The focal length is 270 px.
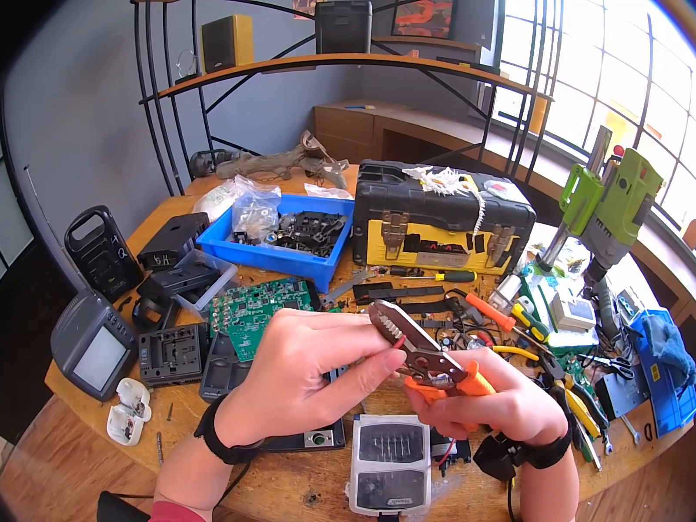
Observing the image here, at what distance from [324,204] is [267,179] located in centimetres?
56.2

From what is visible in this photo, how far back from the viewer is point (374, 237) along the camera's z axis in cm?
49.4

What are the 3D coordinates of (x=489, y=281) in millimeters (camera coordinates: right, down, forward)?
(305, 38, 523)

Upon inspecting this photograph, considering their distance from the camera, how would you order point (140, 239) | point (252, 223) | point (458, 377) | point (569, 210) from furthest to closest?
1. point (140, 239)
2. point (252, 223)
3. point (569, 210)
4. point (458, 377)

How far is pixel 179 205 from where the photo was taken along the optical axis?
0.771 m

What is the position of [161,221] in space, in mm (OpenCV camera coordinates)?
(-594, -144, 704)

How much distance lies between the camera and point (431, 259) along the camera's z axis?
517mm

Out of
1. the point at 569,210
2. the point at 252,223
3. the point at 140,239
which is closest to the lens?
the point at 569,210

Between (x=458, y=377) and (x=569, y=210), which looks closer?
(x=458, y=377)

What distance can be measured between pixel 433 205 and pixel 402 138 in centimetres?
116.8

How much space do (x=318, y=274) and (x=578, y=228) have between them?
49.8cm

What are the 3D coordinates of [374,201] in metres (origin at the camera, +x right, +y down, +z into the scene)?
(0.044, -0.101, 0.448)

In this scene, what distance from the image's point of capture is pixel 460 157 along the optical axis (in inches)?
44.52

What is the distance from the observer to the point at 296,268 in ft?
1.531

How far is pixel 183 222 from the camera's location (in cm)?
57.7

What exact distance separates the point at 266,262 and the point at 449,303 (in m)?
0.350

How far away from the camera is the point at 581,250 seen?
56.6 cm

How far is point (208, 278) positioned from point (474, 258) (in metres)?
0.528

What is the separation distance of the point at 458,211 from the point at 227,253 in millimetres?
443

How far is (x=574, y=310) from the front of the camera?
38.2cm

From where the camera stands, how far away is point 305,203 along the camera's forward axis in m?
0.606

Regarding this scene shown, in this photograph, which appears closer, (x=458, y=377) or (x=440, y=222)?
(x=458, y=377)

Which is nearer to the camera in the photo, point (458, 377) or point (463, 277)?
point (458, 377)
